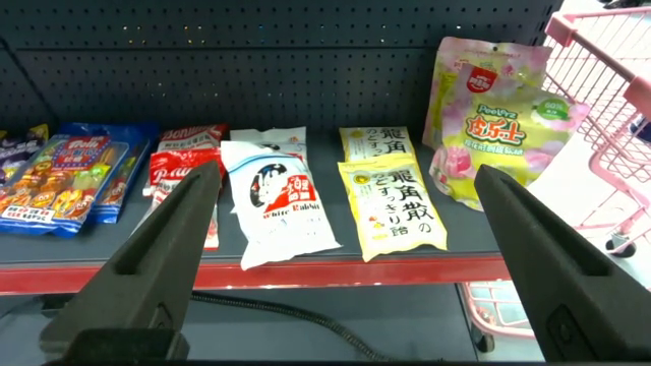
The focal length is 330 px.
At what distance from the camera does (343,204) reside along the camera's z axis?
500mm

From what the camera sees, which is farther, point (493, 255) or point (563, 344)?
point (493, 255)

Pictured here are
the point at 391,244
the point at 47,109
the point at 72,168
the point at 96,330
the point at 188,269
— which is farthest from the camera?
the point at 47,109

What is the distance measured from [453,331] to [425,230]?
1.321ft

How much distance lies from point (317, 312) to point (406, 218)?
1.254ft

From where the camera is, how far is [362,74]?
54.5cm

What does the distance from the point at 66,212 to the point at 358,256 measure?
40.1 centimetres

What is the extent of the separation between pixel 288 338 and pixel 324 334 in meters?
0.078

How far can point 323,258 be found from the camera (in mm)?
437

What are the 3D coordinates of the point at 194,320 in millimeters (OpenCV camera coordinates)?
(-281, 286, 727)

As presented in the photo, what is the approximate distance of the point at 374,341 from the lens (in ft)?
2.332

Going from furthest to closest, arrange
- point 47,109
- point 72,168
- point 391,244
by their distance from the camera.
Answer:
point 47,109
point 72,168
point 391,244

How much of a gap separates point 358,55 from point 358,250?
301mm

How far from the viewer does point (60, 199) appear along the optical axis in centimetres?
46.9

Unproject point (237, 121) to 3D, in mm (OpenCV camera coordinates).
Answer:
(-158, -123, 609)

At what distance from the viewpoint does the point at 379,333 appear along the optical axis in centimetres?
72.0

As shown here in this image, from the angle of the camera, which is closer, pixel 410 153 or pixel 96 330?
pixel 96 330

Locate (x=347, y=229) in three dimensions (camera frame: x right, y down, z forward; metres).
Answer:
(0.033, 0.056, 0.472)

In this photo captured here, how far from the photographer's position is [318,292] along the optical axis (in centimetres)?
76.9

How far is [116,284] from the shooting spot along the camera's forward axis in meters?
0.075

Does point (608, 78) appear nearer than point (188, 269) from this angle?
No

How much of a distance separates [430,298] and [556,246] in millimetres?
745

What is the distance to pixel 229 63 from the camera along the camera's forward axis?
0.529 meters
